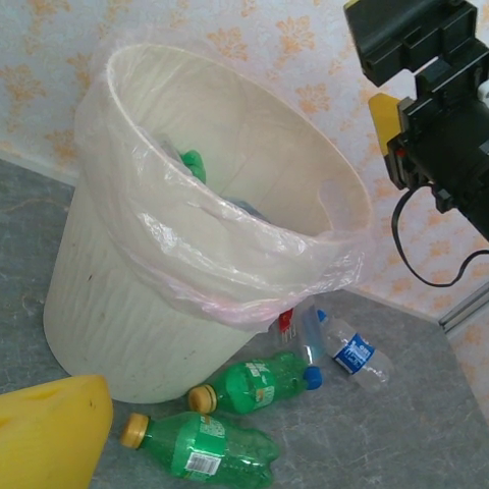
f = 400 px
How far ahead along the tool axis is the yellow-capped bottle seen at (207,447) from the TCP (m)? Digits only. 0.193
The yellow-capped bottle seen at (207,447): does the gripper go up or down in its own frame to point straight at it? down
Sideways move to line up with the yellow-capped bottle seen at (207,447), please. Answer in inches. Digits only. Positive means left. 3.7
